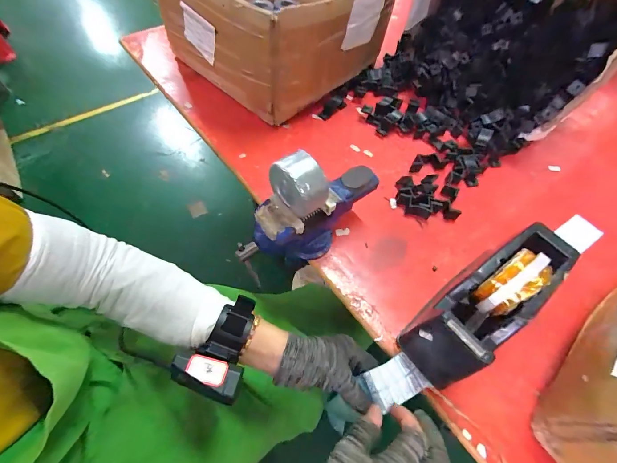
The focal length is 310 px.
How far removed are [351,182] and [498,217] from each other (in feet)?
0.924

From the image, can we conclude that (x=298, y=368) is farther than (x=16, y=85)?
No

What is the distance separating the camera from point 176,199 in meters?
1.467

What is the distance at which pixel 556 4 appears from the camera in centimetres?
55.0

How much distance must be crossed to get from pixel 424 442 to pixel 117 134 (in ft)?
5.923

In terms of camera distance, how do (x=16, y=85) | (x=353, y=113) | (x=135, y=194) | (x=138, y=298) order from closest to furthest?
(x=138, y=298) → (x=353, y=113) → (x=135, y=194) → (x=16, y=85)

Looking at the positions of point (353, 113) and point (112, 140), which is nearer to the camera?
point (353, 113)

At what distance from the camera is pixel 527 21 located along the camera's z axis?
1.863ft

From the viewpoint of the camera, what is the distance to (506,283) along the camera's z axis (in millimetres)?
311

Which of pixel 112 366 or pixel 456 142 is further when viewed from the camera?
pixel 456 142

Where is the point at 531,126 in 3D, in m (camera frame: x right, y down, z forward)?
(0.391, -0.184, 0.544)

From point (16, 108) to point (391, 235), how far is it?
214.8cm

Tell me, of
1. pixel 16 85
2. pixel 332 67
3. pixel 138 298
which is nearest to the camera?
pixel 138 298

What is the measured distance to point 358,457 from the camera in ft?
0.904

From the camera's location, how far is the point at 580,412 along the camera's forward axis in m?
0.277

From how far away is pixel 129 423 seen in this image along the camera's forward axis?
0.351 m

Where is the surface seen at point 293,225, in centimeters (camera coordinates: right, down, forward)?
(-1.6, -0.7, 32.6)

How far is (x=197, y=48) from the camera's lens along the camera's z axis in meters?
0.521

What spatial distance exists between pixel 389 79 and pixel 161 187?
1230 millimetres

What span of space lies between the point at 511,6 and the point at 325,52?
377 millimetres

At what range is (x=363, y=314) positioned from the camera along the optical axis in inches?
15.10

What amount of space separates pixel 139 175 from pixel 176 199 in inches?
9.41

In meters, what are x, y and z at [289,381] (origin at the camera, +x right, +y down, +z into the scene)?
(-0.021, 0.161, 0.333)
